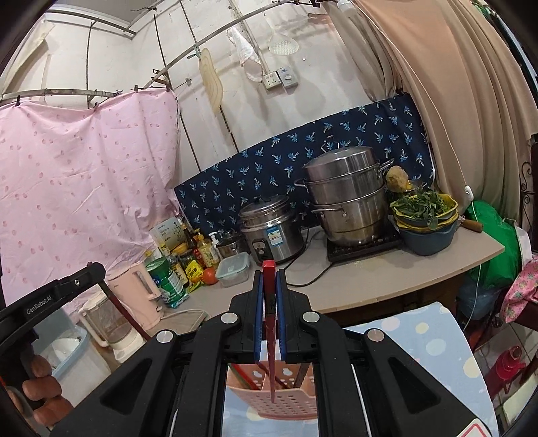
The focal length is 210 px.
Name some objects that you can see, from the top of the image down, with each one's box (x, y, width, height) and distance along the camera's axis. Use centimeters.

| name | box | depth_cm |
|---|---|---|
| stainless steel steamer pot | [303, 146, 75, 36] | 59.3 |
| stainless steel steamer pot | [294, 161, 97, 44] | 60.9 |
| stainless steel steamer pot | [312, 186, 76, 60] | 64.4 |
| green leafy vegetable | [390, 191, 64, 38] | 46.4 |
| silver rice cooker | [239, 195, 66, 70] | 82.6 |
| blue plastic basin | [400, 220, 59, 36] | 49.1 |
| clear plastic container | [216, 252, 33, 35] | 83.4 |
| red tomato | [202, 267, 16, 18] | 91.1 |

